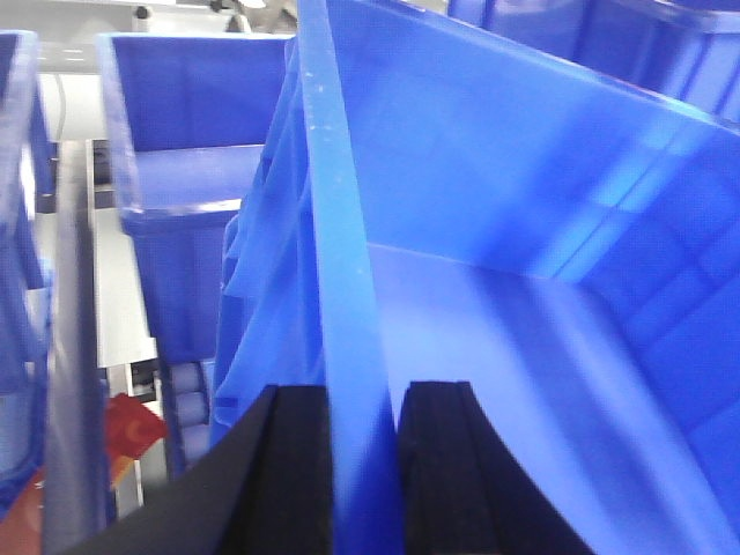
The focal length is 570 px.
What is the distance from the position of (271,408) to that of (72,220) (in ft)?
2.155

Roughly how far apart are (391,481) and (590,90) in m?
0.296

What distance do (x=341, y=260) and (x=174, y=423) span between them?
44.0 centimetres

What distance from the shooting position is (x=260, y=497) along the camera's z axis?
81 mm

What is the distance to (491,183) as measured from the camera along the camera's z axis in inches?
14.72

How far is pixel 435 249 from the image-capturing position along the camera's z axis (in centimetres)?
41.1

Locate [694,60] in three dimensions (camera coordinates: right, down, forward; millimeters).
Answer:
(333, -188, 563)

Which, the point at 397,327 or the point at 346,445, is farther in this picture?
the point at 397,327

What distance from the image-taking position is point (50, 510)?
1.261 ft

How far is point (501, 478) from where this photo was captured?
3.18 inches

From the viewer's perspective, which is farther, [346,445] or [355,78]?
[355,78]

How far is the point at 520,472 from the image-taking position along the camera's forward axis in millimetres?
82

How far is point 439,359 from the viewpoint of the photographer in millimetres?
350

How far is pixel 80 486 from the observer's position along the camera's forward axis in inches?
15.93

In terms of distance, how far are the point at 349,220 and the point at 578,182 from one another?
0.294 meters

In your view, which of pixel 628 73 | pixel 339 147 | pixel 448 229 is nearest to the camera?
pixel 339 147

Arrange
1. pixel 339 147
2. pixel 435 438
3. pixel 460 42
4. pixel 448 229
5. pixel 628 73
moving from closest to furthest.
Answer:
pixel 435 438, pixel 339 147, pixel 460 42, pixel 448 229, pixel 628 73

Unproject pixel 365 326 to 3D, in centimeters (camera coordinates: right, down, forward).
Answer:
(0.2, 1.5, 11.5)

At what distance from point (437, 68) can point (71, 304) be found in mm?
414

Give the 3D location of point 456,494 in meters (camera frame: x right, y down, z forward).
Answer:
(0.014, 0.033, 0.077)

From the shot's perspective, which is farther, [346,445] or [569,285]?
[569,285]

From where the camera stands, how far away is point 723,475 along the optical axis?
359 mm
